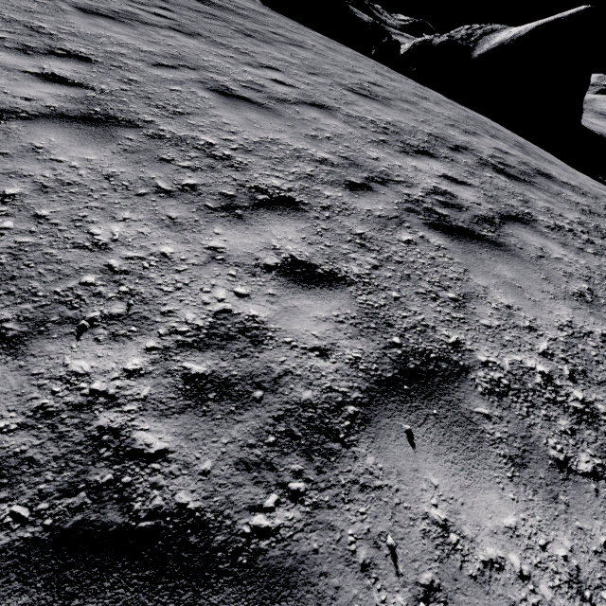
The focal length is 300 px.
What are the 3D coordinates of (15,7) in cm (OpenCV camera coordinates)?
(-488, -502, 514)

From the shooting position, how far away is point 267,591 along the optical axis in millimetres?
1172

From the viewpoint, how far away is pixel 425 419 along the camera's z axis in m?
1.87

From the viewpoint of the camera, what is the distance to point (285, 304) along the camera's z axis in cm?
221

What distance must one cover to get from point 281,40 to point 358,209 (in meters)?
9.61

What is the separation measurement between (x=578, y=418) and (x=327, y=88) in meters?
7.76

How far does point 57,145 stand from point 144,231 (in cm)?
146

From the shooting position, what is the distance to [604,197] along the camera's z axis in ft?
27.0

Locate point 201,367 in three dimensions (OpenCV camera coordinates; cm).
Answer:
(-58, 37, 172)

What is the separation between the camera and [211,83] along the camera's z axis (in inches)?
201

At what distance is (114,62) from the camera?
15.1 ft

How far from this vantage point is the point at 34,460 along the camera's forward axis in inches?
49.2

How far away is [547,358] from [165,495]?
2980 millimetres

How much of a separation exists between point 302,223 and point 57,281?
1.99m

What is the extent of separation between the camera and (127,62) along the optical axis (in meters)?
4.77

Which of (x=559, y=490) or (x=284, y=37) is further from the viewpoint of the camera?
(x=284, y=37)

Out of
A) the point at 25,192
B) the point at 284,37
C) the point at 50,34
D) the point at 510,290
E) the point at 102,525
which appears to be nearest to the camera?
the point at 102,525

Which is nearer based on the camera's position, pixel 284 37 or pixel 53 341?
pixel 53 341

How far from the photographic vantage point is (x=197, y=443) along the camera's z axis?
145cm

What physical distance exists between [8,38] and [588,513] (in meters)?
7.88

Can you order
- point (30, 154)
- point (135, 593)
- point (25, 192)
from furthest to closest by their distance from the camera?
1. point (30, 154)
2. point (25, 192)
3. point (135, 593)

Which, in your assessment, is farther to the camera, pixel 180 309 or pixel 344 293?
pixel 344 293

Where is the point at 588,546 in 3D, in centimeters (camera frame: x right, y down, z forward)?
(151, 129, 161)
